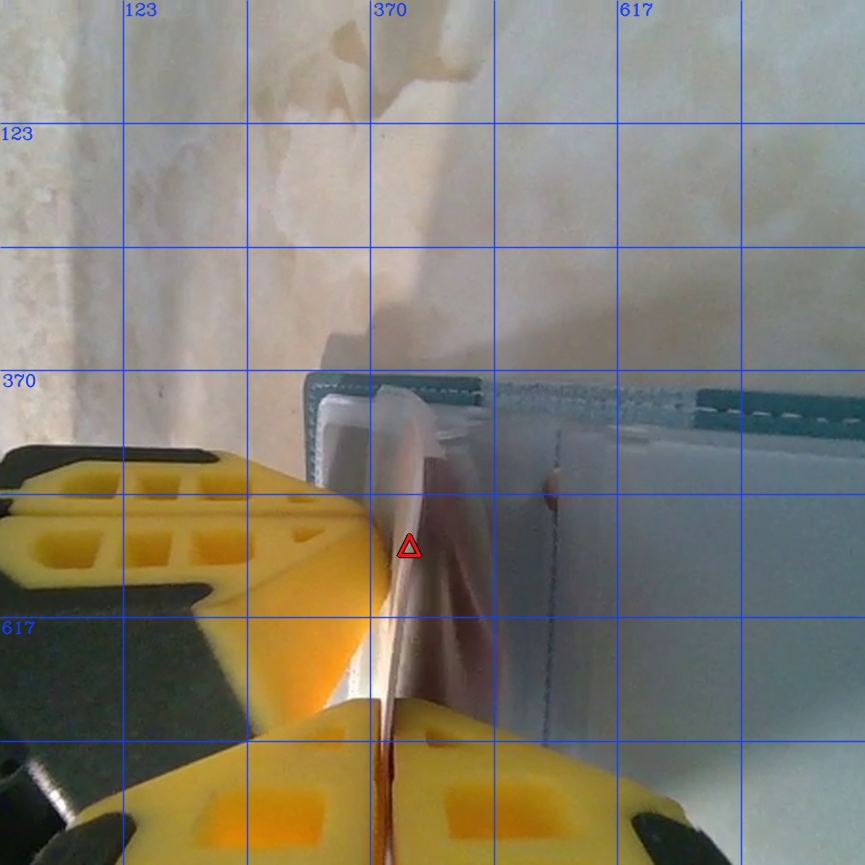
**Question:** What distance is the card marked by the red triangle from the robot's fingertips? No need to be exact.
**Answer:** It's 4 cm.

